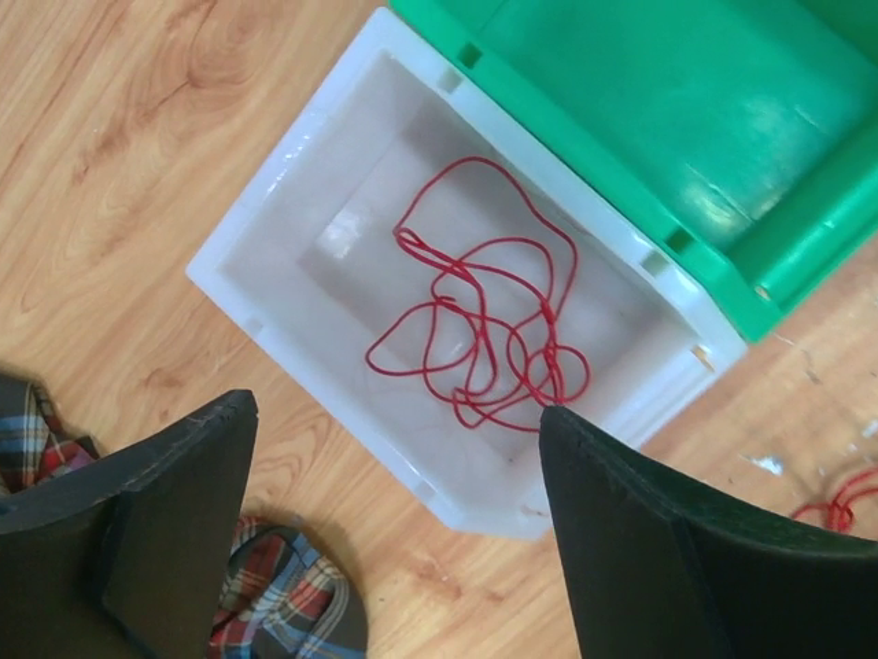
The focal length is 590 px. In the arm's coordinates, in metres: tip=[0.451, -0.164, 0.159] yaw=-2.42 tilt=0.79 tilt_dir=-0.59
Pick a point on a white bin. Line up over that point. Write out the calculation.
White bin: pixel (301, 267)
Where the gripper would land: (472, 344)
Error right in the image ≈ -0.083 m
Error up in the image ≈ 0.034 m
Image right, in the arm's axes = (cos(yaw), sin(yaw)) = (cos(-2.42), sin(-2.42)) = (-0.751, -0.661)
Image up, in the arm's axes = (-sin(yaw), cos(yaw)) = (0.661, -0.751)
Move = error right × image right + error up × image up = -0.083 × (-0.751, -0.661) + 0.034 × (0.661, -0.751) = (0.085, 0.029) m
Goal = tip + move = (0.451, -0.164) + (0.085, 0.029) = (0.536, -0.135) m
Length of the move = √(0.085² + 0.029²) = 0.090 m
Lined up already (within 0.02 m)? 0.090 ≥ 0.02, so no
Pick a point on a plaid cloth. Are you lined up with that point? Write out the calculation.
Plaid cloth: pixel (288, 604)
Where the gripper would land: (472, 344)
Error right in the image ≈ -0.086 m
Error up in the image ≈ -0.135 m
Image right, in the arm's axes = (cos(yaw), sin(yaw)) = (cos(-2.42), sin(-2.42)) = (-0.751, -0.661)
Image up, in the arm's axes = (-sin(yaw), cos(yaw)) = (0.661, -0.751)
Move = error right × image right + error up × image up = -0.086 × (-0.751, -0.661) + (-0.135) × (0.661, -0.751) = (-0.025, 0.158) m
Goal = tip + move = (0.451, -0.164) + (-0.025, 0.158) = (0.426, -0.006) m
Length of the move = √((-0.025)² + 0.158²) = 0.160 m
Lined up (within 0.02 m)? 0.160 ≥ 0.02, so no
